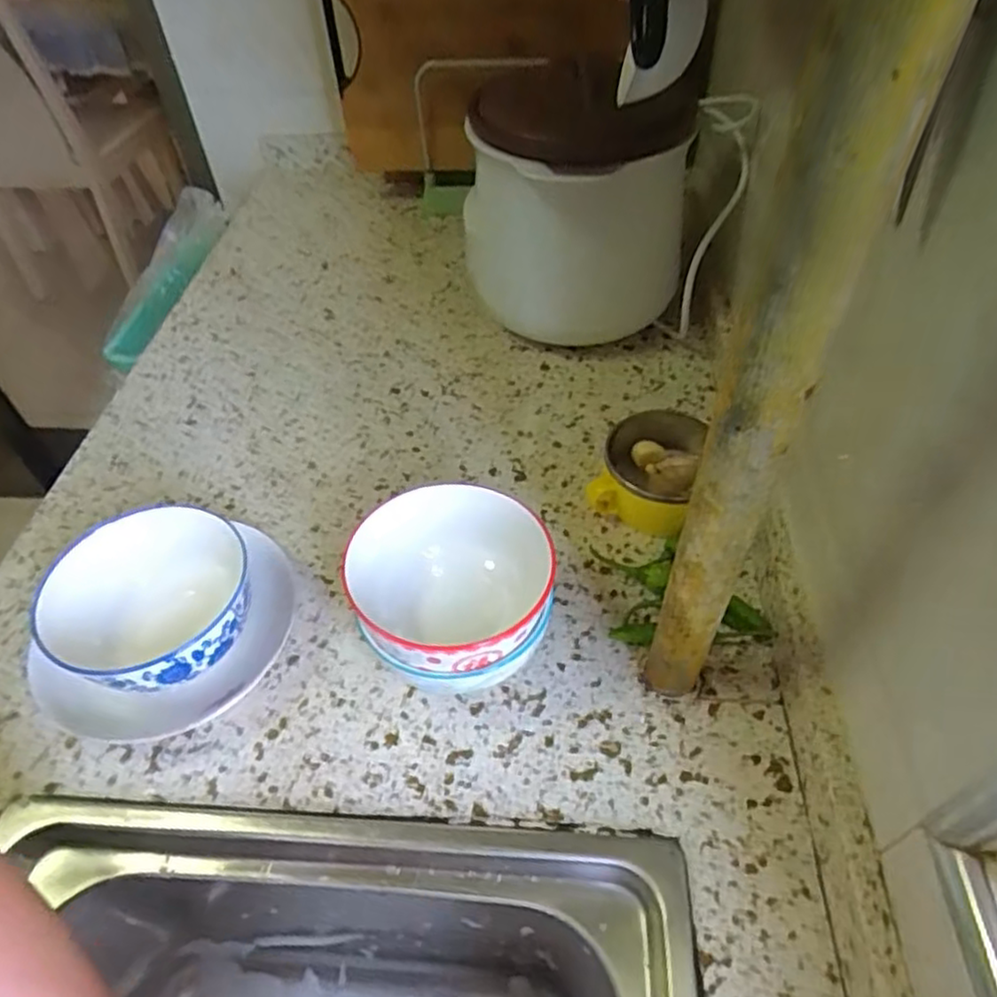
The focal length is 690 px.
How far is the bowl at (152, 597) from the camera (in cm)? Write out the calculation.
Edge pixels: (32, 603), (249, 603)
Real size: about 14.4 cm
Size in the image = 249 - 32 = 217 px
Distance from the camera = focal length * real size / size in the image = 690 * 14.4 / 217 = 45.8 cm
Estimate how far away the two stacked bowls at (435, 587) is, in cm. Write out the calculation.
Edge pixels: (340, 579), (555, 579)
Real size: about 13.9 cm
Size in the image = 555 - 340 = 215 px
Distance from the camera = focal length * real size / size in the image = 690 * 13.9 / 215 = 44.6 cm
